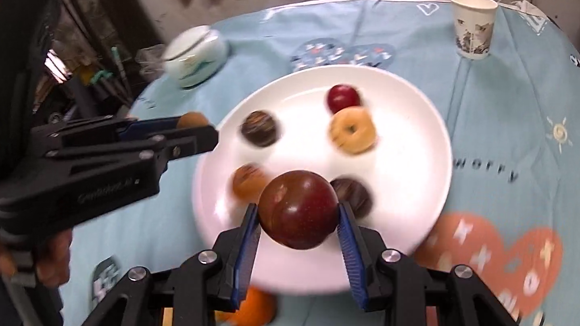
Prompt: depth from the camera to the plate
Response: 24.0 cm.

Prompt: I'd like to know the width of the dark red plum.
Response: 3.6 cm.

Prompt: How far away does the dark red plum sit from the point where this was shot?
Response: 10.0 cm.

